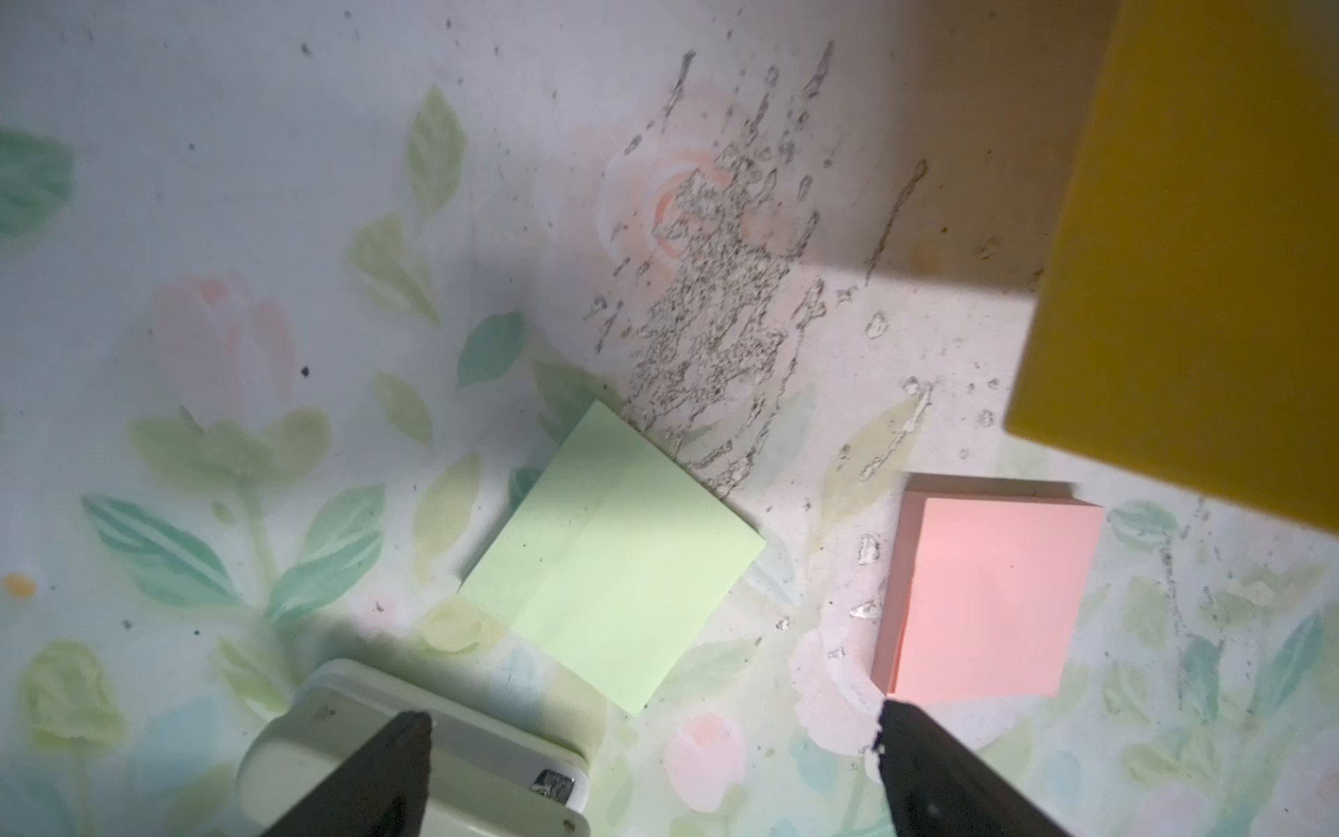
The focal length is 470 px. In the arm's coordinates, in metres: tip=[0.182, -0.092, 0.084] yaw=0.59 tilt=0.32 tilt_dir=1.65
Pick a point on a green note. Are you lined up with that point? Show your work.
Green note: at (621, 553)
Where the gripper would land: (622, 564)
Gap right in the image ≈ 0.000 m
Gap up in the image ≈ 0.004 m
Image right, in the arm's axes = (cos(yaw), sin(yaw)) = (cos(0.59), sin(0.59)) = (0.831, 0.556)
Image up, in the arm's axes = (-sin(yaw), cos(yaw)) = (-0.556, 0.831)
Move = gap right × image right + gap up × image up = 0.000 × (0.831, 0.556) + 0.004 × (-0.556, 0.831) = (-0.002, 0.003) m
Target = tip + move = (0.182, -0.092) + (-0.002, 0.003) = (0.180, -0.089) m
Distance to move = √((-0.002)² + 0.003²) = 0.004 m
Lined up (within 0.02 m)? 0.004 < 0.02, so yes
